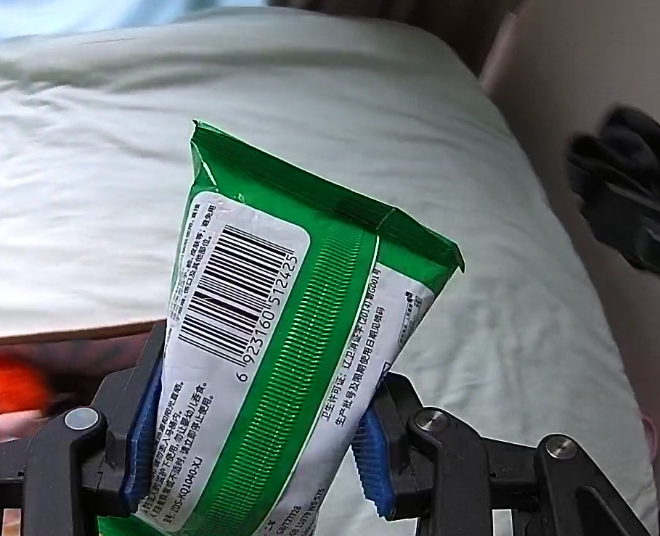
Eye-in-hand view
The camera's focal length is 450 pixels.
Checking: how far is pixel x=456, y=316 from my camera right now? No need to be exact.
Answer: ~52 cm.
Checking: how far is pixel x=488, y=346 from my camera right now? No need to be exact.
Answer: ~51 cm.
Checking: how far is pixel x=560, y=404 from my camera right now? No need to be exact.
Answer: ~49 cm.
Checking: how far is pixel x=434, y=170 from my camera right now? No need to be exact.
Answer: ~63 cm.
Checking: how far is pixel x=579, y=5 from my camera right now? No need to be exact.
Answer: ~66 cm.
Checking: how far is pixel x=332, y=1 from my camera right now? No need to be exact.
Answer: ~73 cm.
